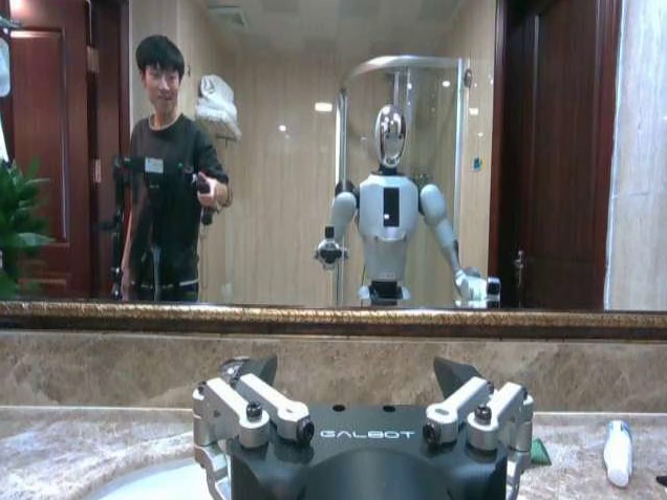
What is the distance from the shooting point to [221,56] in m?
2.973

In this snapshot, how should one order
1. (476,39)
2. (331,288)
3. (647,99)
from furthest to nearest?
(331,288) > (476,39) > (647,99)

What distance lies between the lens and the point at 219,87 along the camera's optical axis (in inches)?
103.69

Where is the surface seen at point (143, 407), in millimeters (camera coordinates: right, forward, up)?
(-418, 762, -260)

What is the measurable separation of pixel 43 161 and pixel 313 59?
200.4 centimetres

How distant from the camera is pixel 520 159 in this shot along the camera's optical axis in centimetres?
187.1

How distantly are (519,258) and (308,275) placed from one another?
1.629 metres

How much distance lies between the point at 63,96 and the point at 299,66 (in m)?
1.710

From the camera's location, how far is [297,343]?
0.763 meters

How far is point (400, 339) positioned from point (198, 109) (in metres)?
2.254

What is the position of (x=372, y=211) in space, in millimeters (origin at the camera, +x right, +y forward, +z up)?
(183, 1591, 135)

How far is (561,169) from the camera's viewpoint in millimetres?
1569

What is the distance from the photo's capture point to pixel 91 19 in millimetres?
2041

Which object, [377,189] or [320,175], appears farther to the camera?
[320,175]

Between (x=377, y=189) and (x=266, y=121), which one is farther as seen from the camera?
(x=266, y=121)

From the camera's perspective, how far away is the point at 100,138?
2041mm

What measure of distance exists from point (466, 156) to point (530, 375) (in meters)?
1.840

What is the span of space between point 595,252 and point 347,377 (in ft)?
3.519

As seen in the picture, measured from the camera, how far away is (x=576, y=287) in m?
1.429

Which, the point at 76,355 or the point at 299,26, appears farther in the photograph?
the point at 299,26

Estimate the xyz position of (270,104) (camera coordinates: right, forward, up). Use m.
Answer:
(-0.549, 3.024, 0.954)

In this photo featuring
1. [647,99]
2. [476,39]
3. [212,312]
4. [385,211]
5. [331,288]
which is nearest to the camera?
[212,312]

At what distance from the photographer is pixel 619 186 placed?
1179 millimetres
